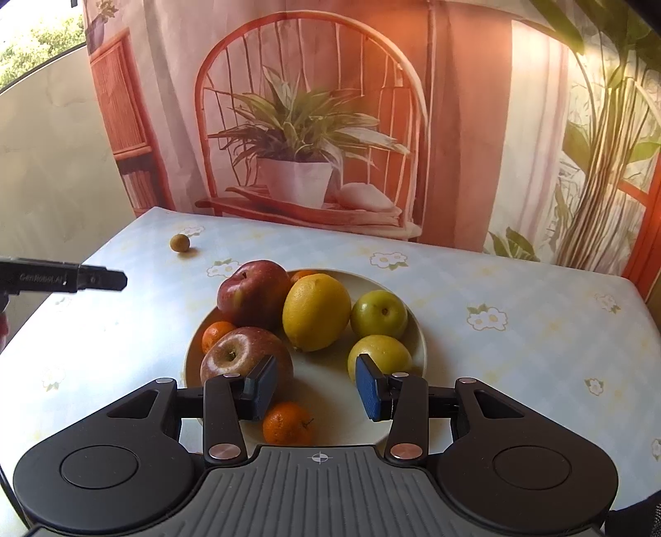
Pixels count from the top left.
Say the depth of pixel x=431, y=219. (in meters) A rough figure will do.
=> around 0.47 meters
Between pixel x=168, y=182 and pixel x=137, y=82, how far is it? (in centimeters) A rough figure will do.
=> around 25 centimeters
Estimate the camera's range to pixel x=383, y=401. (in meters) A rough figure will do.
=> around 0.09 meters
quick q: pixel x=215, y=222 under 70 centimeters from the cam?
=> yes
